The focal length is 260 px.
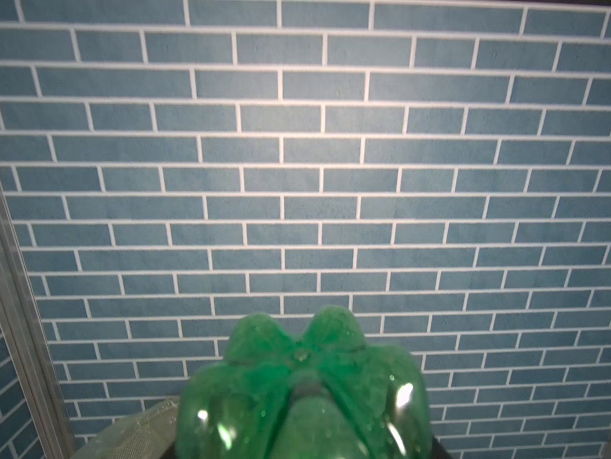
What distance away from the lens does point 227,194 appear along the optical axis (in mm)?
418

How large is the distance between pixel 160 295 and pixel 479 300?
1.927 feet

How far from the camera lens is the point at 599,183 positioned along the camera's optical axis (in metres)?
0.449

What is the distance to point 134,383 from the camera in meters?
0.476

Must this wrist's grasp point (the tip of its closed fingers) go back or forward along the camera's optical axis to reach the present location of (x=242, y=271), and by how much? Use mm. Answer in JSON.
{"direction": "forward", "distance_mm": 355}

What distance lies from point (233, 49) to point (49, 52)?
0.809 feet

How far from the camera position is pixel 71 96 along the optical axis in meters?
0.377

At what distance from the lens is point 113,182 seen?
404 mm

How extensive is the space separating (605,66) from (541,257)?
28.1 centimetres

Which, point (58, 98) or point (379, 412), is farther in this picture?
point (58, 98)

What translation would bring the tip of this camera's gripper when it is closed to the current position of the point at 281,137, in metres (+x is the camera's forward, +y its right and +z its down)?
(0.314, -0.036, -0.187)

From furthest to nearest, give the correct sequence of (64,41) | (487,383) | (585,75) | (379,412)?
(487,383), (585,75), (64,41), (379,412)

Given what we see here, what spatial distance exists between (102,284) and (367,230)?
46.7 centimetres

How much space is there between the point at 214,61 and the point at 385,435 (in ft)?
1.439

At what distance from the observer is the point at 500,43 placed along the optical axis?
0.393m

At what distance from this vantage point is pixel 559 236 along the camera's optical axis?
46.6 cm

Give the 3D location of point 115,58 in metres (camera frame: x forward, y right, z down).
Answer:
(0.370, -0.262, -0.219)

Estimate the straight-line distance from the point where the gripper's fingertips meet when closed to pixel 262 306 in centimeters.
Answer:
38.6

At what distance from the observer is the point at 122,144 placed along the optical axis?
0.393m

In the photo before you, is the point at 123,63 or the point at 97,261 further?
the point at 97,261

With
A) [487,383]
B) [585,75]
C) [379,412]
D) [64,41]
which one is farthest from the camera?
[487,383]

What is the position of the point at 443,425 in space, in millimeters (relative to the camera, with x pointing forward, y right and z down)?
(536, 303, 402)

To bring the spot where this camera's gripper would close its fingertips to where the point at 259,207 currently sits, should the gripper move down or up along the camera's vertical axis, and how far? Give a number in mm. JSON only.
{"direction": "up", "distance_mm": 89}

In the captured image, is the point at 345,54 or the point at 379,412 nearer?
the point at 379,412

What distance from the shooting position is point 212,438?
60 mm

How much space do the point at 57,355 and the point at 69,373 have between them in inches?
1.57

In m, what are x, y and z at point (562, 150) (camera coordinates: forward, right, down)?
(0.433, 0.415, -0.118)
